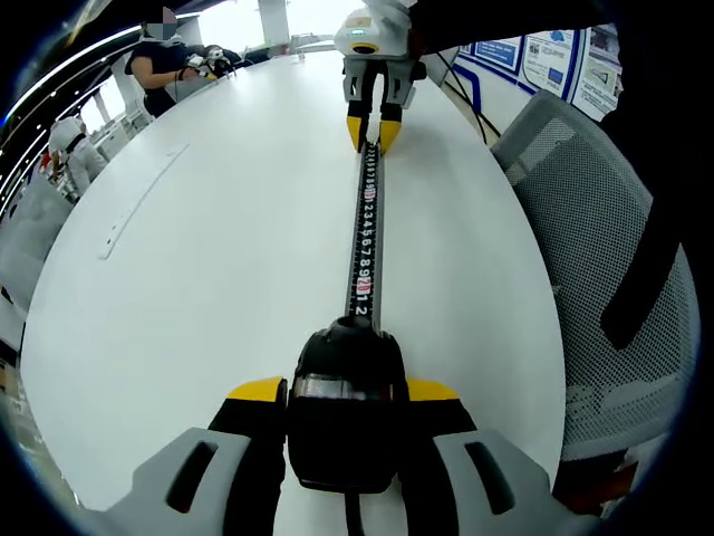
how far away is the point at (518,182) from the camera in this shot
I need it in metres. 0.281 metres
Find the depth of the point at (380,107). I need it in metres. 0.232 metres
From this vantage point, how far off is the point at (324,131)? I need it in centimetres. 32.8 centimetres
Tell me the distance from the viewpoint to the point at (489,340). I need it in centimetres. 16.3 centimetres
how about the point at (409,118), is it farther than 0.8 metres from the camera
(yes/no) no
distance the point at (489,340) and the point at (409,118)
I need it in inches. 15.1 inches
